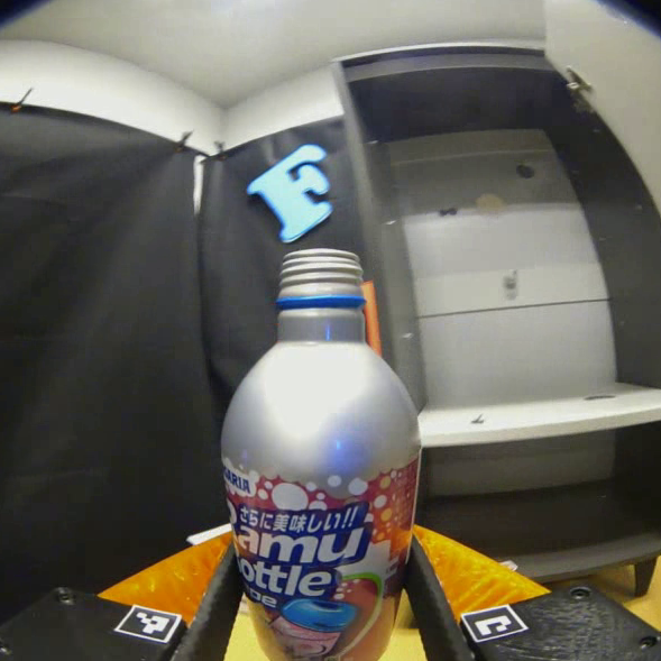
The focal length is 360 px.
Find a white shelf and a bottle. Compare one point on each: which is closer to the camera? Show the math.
White shelf: at (551, 416), depth ≈ 30.4 cm
Bottle: at (323, 492), depth ≈ 8.5 cm
Depths: 8.5 < 30.4
Closer to the camera: bottle
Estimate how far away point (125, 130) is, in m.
0.690
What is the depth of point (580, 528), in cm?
34.7
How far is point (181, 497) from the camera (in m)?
0.810
